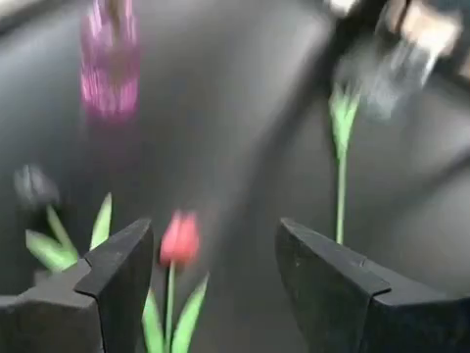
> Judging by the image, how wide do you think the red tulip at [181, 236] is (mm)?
35 mm
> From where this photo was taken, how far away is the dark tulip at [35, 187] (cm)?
28.3 cm
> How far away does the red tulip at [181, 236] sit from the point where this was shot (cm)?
29.8 cm
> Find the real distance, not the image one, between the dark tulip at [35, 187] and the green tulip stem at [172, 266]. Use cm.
14.6 cm
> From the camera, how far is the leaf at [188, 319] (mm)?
291 mm
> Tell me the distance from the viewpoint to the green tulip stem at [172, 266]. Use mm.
307 mm
